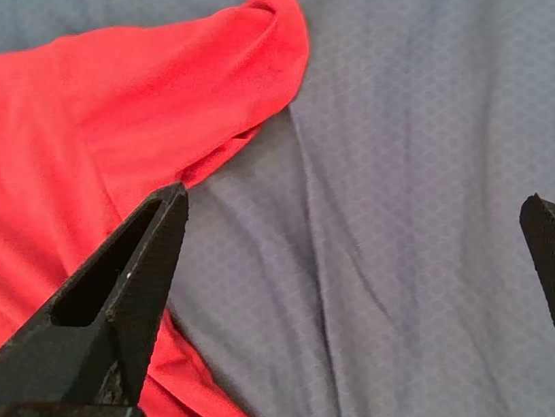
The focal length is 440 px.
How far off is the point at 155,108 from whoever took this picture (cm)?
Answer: 25.0 centimeters.
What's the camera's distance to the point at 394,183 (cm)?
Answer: 22.9 centimeters.
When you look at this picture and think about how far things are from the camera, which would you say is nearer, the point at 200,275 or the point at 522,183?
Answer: The point at 522,183.
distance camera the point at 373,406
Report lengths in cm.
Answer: 22.6 centimeters.
